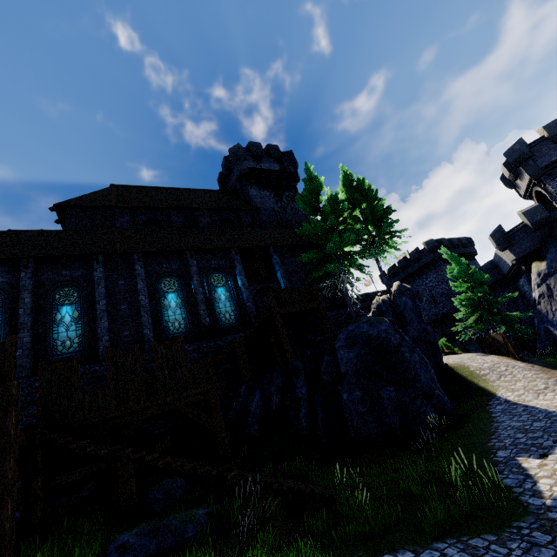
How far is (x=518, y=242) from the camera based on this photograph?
25516 millimetres

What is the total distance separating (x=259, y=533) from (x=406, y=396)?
932cm

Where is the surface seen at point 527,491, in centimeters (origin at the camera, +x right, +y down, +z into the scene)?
(616, 526, 688)

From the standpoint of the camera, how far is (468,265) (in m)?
43.4

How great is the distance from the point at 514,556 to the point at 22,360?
16.9 metres

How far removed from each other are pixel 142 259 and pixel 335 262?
1195 cm

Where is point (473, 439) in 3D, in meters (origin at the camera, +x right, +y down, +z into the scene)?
(7.88, 6.54, 11.28)

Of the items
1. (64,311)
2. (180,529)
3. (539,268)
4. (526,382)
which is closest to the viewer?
(180,529)

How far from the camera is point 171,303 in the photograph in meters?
16.3

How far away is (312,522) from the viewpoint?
7.38 meters

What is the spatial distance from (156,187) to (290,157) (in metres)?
14.8

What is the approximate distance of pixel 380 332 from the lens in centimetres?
1439

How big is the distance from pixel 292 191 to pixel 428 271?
84.8 feet

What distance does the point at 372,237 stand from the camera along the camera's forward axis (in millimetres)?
22875

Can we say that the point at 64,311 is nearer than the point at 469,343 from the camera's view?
Yes

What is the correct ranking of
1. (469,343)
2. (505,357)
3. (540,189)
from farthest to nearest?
(469,343)
(540,189)
(505,357)

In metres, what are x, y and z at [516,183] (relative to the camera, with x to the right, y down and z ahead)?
(24.24, -9.70, 28.36)

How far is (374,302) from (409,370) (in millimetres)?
7484

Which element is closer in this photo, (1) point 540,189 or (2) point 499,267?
(1) point 540,189

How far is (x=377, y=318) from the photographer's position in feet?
49.9

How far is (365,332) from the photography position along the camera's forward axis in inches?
575

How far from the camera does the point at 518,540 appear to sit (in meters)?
5.41

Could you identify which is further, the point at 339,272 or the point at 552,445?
the point at 339,272
